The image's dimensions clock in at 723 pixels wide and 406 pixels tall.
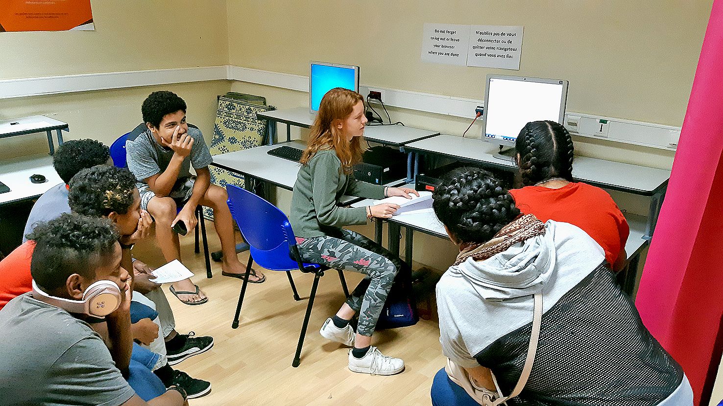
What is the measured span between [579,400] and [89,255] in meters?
1.13

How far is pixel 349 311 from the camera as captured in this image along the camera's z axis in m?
2.43

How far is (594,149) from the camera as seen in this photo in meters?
2.61

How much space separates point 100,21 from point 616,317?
3.51 meters

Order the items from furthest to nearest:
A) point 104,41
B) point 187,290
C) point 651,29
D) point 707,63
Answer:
point 104,41, point 187,290, point 651,29, point 707,63

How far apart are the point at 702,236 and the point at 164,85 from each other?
138 inches

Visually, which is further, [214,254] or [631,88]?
[214,254]

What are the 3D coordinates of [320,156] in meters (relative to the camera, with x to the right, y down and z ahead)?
(-0.18, -0.20, 2.27)

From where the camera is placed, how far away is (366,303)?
91.0 inches

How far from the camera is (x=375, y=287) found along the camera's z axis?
2.29 meters

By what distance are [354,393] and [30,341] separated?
136cm

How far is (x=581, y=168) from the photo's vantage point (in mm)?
2432

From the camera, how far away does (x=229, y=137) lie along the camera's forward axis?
4027mm

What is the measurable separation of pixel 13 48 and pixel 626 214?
137 inches

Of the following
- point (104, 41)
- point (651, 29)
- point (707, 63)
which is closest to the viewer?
point (707, 63)

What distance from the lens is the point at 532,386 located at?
118 cm

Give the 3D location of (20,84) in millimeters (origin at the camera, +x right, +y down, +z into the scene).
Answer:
(-2007, -697, 3162)

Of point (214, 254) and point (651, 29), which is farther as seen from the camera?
point (214, 254)

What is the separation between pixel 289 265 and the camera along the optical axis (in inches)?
93.4

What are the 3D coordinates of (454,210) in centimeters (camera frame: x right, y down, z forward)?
(22, 2, 125)

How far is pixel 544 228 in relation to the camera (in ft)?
4.08

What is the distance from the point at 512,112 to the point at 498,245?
1517 mm

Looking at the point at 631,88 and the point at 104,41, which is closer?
the point at 631,88
